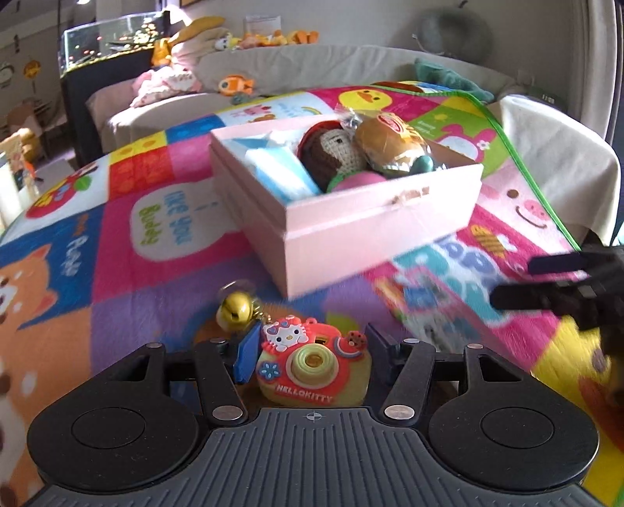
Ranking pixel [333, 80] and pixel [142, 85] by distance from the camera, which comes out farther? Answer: Pixel [142, 85], I'd say.
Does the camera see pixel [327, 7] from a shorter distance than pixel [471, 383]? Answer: No.
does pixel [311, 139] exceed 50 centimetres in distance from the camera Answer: No.
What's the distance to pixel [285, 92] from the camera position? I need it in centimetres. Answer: Somewhere near 125.9 centimetres.
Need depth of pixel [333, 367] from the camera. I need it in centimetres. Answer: It's about 11.8 centimetres away.
